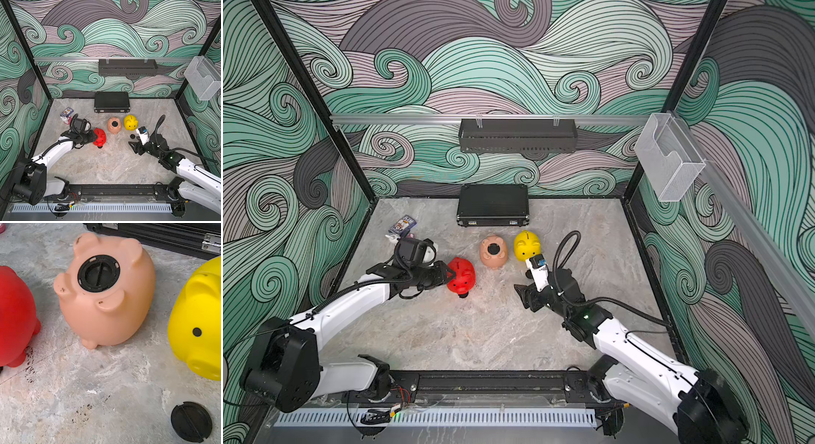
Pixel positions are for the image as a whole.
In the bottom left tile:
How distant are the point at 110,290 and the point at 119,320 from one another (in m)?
0.030

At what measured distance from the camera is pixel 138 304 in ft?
0.826

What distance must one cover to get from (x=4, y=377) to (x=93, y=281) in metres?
0.164

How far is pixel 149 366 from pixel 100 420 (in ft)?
0.278

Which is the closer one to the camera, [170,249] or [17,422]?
[17,422]

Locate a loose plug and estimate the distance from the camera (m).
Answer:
(191, 422), 0.247 m

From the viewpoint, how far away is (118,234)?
42.5cm

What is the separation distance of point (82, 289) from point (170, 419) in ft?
0.509

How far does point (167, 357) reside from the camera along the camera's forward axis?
0.293m

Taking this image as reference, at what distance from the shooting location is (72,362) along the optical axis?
0.965 ft

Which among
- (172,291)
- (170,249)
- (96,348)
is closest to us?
(96,348)

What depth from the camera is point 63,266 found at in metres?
0.405

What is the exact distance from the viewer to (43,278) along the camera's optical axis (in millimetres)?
391

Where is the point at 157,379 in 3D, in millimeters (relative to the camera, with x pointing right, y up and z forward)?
(52, -50, 278)

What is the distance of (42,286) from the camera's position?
379mm

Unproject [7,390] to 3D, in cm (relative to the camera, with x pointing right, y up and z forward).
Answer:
(-13.0, -6.7, 27.5)

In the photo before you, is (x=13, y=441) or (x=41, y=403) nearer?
(x=13, y=441)

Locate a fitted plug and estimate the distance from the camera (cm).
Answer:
(98, 273), 24.5 cm

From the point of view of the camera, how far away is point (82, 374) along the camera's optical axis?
285mm
